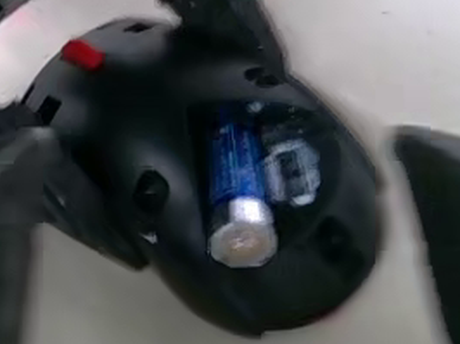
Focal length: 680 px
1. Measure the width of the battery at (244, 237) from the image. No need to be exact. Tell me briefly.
12 mm, roughly.
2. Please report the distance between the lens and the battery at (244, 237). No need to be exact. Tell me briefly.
Close to 143 mm.
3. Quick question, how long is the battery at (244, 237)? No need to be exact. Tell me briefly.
Best guess, 33 mm.
